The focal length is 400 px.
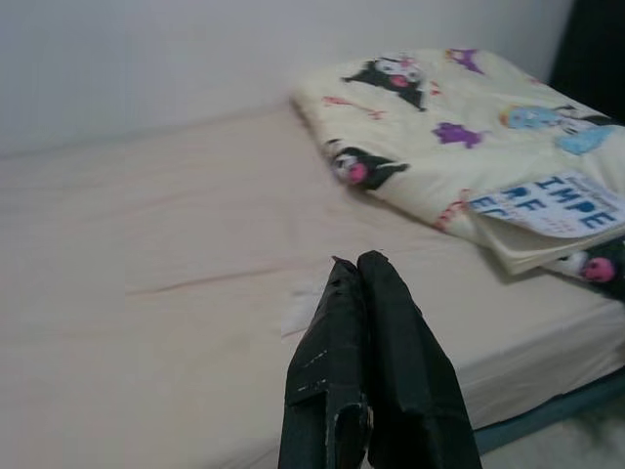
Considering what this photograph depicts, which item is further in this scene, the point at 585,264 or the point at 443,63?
the point at 443,63

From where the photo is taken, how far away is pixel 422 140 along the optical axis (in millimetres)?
860

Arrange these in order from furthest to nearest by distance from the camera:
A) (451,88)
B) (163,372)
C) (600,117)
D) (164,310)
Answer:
(451,88) > (600,117) > (164,310) > (163,372)

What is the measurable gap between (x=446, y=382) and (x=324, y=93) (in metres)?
0.973

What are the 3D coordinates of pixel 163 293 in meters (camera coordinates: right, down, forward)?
(-0.244, 0.098, 0.634)

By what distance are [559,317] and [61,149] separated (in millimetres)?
1149

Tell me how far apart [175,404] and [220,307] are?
0.500ft

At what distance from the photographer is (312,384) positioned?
66 millimetres

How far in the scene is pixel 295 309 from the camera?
0.596 m

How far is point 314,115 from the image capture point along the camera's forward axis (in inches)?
37.38

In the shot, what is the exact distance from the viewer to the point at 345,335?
71 millimetres

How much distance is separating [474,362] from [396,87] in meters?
0.729

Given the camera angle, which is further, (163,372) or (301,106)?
(301,106)

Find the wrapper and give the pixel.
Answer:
(301, 305)

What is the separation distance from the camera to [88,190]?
874 millimetres

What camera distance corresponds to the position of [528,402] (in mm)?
629

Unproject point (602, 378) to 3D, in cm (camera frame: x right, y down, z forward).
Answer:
(49.4, 25.3, 68.4)

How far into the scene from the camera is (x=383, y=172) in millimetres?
730
